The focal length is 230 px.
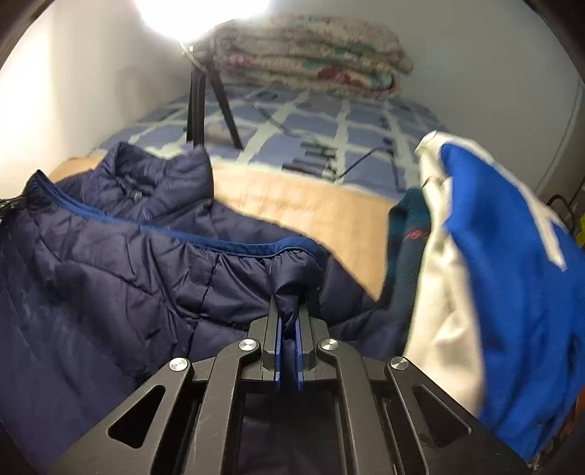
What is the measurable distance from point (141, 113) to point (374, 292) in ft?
2.449

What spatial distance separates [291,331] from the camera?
0.326 feet

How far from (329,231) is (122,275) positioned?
187mm

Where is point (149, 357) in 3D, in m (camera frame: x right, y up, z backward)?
(-0.087, -0.071, -0.107)

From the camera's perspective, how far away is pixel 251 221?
0.194 metres

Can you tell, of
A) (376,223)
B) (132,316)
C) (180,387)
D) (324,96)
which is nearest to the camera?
(180,387)

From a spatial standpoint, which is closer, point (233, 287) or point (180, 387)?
point (180, 387)

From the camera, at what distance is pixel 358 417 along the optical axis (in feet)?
0.144

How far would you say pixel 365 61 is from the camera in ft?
1.674

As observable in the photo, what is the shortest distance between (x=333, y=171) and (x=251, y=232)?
0.633ft

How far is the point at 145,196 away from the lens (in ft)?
0.719

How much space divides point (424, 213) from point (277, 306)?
0.467 feet

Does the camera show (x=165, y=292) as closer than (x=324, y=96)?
Yes

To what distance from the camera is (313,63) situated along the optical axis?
56.8 cm

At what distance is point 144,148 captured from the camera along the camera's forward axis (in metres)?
0.350

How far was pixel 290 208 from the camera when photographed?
238 millimetres

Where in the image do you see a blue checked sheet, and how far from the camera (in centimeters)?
[311,124], 43.7 centimeters

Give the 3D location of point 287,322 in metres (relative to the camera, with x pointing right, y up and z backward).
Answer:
(0.000, -0.037, -0.102)
